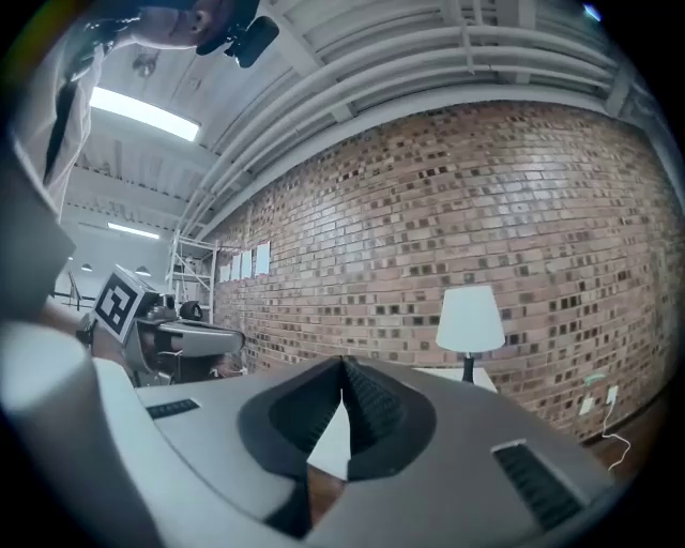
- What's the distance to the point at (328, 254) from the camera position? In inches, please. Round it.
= 39
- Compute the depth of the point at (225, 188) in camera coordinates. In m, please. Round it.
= 1.68
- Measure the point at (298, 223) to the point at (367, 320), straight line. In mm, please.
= 867
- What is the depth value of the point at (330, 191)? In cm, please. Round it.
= 107
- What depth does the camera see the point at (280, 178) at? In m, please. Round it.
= 1.42
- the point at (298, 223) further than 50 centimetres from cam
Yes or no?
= Yes
